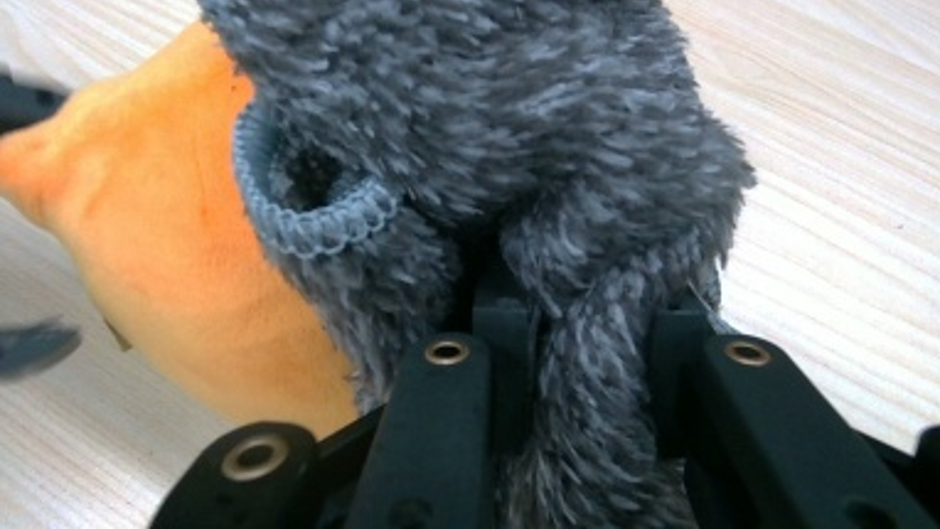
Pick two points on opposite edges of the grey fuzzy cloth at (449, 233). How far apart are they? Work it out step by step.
Actual size ≈ 7.0 cm
Endpoints: (259, 233), (729, 233)
Size in pixels = 729 - 259 = 470 px
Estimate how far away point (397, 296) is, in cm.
8.0
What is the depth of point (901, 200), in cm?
23.3
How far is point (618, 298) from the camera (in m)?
0.08
